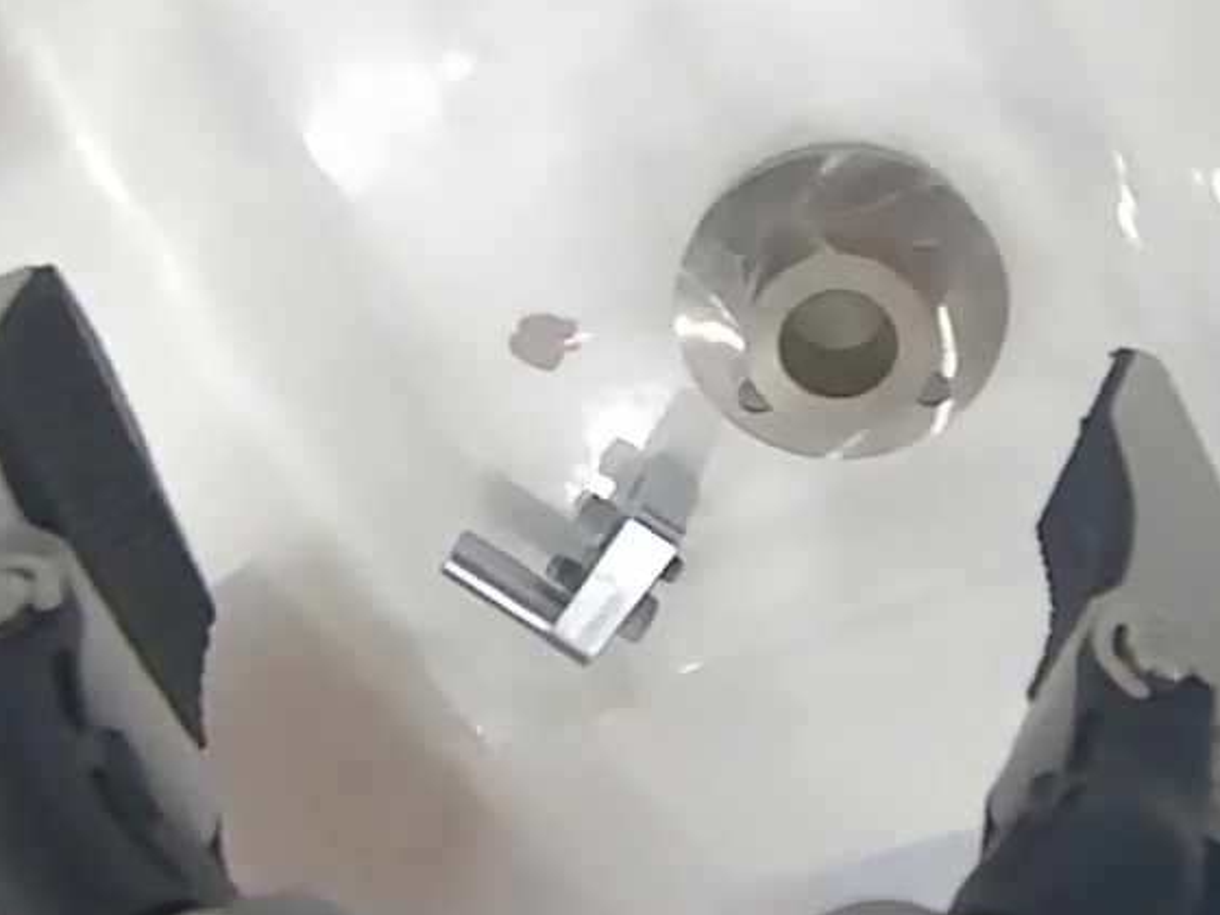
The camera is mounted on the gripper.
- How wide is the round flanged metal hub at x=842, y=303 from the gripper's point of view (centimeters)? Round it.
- 5 cm
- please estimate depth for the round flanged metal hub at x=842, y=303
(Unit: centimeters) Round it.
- 17 cm
